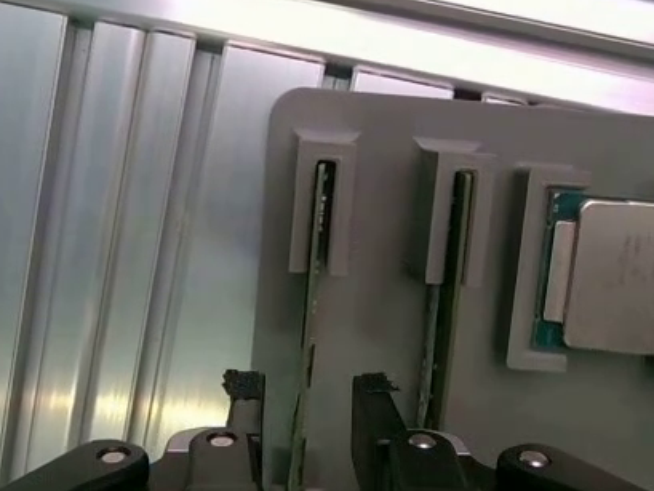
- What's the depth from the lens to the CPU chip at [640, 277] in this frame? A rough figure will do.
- 18 cm
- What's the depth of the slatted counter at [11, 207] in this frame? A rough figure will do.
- 19 cm
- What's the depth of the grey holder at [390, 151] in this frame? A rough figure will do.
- 18 cm
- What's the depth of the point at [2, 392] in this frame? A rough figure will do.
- 20 cm
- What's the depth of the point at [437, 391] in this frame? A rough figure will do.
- 18 cm
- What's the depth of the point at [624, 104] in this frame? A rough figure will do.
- 19 cm
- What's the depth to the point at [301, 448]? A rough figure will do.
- 18 cm
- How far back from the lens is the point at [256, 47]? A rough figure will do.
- 18 cm
